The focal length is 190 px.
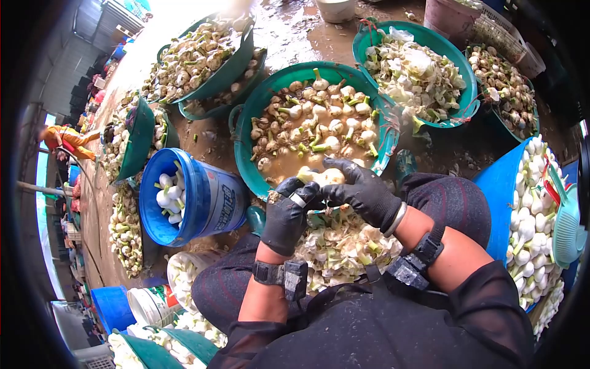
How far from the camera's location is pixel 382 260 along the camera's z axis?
524mm

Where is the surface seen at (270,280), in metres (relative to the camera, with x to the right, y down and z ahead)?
(-0.056, 0.156, 0.273)

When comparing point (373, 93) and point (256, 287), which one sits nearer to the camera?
point (256, 287)

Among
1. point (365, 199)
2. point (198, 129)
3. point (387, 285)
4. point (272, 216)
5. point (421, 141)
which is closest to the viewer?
point (365, 199)

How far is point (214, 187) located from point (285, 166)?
0.259 meters

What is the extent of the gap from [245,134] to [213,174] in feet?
0.664

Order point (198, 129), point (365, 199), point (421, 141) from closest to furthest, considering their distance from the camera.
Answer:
point (365, 199) < point (421, 141) < point (198, 129)

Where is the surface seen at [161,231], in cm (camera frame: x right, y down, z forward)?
(-52.2, 17.3, 52.8)

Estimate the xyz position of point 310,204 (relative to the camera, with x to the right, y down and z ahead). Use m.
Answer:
(0.010, 0.037, 0.338)

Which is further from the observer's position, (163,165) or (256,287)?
(163,165)

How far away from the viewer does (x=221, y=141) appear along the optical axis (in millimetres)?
897

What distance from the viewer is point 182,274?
56.4 centimetres

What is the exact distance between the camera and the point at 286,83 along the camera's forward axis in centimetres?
69.8

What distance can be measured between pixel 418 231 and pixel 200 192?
51.5 centimetres

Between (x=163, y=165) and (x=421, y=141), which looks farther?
(x=421, y=141)

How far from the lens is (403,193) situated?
52.2 centimetres

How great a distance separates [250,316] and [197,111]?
2.905ft

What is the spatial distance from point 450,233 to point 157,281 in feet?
5.243

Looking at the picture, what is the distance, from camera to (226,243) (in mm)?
809

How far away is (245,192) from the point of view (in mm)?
794

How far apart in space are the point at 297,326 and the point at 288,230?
0.695 feet

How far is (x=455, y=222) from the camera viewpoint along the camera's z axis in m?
0.221

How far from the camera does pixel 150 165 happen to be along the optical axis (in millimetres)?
519
